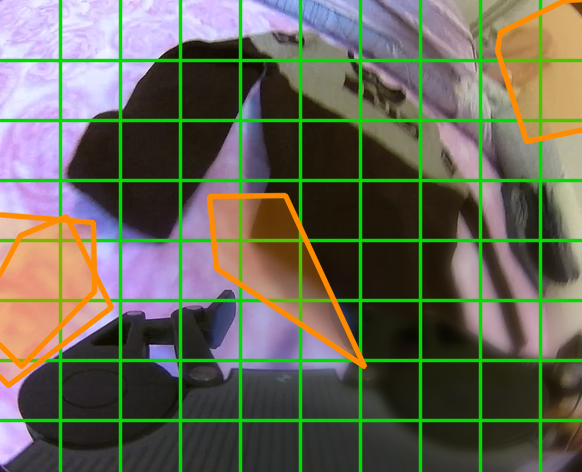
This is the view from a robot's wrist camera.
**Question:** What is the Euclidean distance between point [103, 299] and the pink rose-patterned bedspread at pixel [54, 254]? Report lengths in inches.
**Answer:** 1.7 inches

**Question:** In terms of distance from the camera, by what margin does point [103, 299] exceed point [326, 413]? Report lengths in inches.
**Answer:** 3.1 inches

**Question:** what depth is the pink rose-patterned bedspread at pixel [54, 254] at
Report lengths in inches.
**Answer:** 4.6 inches

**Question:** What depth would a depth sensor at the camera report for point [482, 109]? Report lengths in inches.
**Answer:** 21.0 inches

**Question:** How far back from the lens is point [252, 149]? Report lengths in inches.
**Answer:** 8.6 inches

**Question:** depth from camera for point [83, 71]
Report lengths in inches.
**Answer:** 6.5 inches

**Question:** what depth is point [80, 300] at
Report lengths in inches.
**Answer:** 4.6 inches

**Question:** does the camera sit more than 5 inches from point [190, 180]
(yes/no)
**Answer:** Yes

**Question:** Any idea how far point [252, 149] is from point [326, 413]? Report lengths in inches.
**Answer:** 8.2 inches

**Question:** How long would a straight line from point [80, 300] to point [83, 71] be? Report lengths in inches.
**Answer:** 8.3 inches

